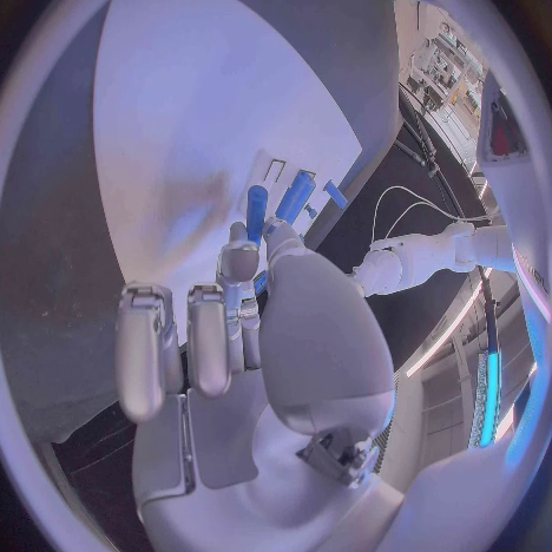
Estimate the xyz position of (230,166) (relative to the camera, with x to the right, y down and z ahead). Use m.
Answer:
(-0.033, -0.065, 0.104)

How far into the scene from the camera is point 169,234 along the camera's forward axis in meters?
0.10

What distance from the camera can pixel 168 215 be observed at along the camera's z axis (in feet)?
0.30

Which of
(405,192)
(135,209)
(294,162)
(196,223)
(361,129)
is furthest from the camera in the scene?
(405,192)

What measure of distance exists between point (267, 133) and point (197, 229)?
0.08 metres

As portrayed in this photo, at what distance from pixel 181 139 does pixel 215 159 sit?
1.11 inches

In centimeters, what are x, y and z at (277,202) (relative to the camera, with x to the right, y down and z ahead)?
(0.2, -6.3, 16.2)

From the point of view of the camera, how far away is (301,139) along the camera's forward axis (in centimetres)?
13.5

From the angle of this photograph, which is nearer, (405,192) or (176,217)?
(176,217)

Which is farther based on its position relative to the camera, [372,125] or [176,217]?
[372,125]

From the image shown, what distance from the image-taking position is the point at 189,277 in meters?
0.16

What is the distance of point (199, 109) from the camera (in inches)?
2.35

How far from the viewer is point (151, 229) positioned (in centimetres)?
8.6

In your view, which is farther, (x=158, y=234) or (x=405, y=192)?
(x=405, y=192)

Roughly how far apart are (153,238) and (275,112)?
0.12 meters

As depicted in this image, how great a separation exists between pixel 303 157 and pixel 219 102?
116mm

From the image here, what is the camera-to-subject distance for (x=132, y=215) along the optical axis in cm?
6.8

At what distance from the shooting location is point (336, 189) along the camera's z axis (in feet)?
0.78

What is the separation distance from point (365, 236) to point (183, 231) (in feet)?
2.43

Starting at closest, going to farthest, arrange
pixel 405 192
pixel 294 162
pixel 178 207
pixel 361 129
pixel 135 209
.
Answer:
pixel 135 209
pixel 178 207
pixel 294 162
pixel 361 129
pixel 405 192

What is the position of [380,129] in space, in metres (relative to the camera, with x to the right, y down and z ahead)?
(0.245, -0.269, 0.260)

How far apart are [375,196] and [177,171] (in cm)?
76.1

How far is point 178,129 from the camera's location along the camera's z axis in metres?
0.06
